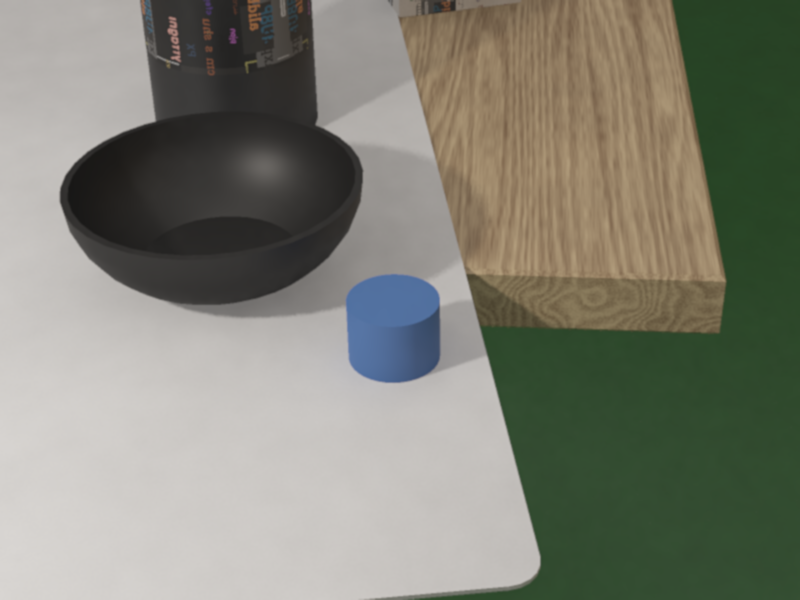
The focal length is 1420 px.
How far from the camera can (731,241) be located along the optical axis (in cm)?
213.1

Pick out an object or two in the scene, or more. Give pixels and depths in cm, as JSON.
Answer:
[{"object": "bowl", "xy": [213, 204], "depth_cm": 58.8}]

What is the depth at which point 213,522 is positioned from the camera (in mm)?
440

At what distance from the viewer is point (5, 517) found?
1.456 feet

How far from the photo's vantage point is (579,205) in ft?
1.968

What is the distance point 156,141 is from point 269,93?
66 millimetres

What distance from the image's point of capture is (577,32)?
749 millimetres

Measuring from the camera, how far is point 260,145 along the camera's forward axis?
589mm

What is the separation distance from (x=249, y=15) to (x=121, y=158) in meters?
0.085

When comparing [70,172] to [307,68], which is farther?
[307,68]

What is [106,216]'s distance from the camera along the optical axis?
1.845 ft

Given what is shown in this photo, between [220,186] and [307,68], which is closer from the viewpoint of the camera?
[220,186]

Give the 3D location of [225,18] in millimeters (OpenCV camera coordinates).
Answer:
(-74, -119, 601)

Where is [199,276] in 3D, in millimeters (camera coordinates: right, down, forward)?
(-70, -8, 499)

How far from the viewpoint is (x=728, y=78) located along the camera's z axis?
2597 mm

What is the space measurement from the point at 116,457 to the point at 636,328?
0.217m

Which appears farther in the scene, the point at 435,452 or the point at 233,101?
the point at 233,101
